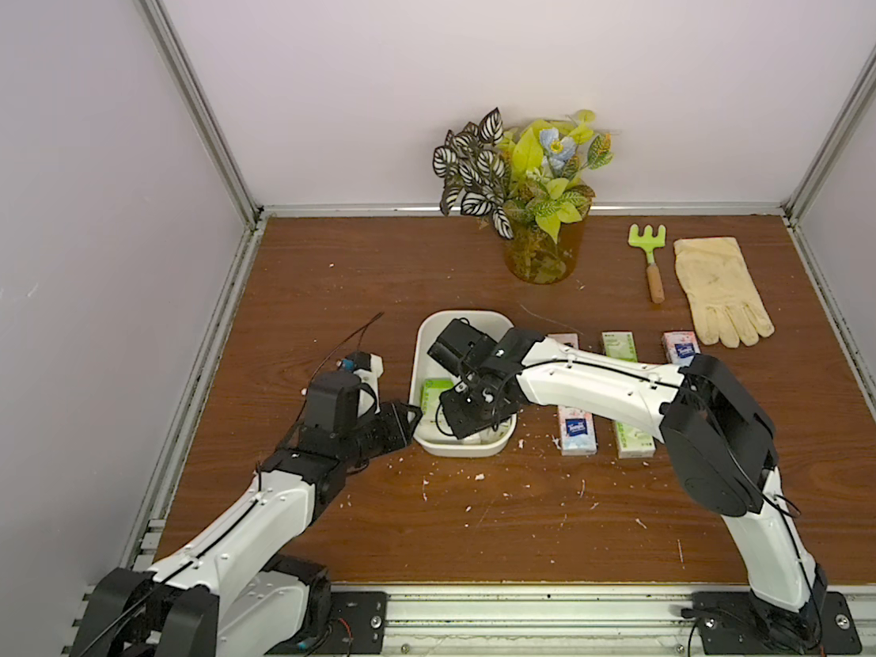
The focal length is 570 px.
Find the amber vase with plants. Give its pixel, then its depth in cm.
(530, 176), 98.3 cm
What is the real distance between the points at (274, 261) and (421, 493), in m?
0.572
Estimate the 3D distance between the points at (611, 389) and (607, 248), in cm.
62.7
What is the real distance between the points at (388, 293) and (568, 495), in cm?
49.6
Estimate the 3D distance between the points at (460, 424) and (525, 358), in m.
0.206
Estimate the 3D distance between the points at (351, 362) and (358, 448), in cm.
12.1
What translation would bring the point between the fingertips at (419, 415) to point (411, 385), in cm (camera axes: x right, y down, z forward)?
-1.5, -4.1, 1.9
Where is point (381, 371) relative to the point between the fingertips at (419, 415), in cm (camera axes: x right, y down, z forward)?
-4.9, -7.6, -4.6
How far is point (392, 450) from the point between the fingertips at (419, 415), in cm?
10.4
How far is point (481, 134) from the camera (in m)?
0.987
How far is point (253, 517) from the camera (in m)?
0.539
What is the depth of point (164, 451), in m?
0.962
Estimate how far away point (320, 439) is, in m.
0.684
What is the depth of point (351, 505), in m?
0.851
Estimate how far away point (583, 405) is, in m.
0.600
